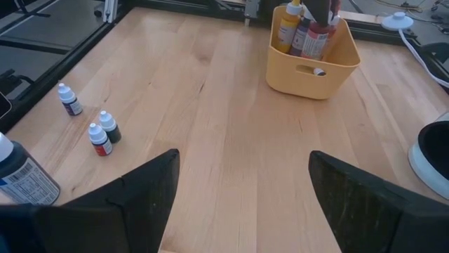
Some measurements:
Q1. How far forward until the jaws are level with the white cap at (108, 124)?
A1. Close to 15.7 centimetres.

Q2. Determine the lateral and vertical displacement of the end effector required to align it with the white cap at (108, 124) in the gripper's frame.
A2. You'd move 14.8 centimetres to the left and 3.6 centimetres down.

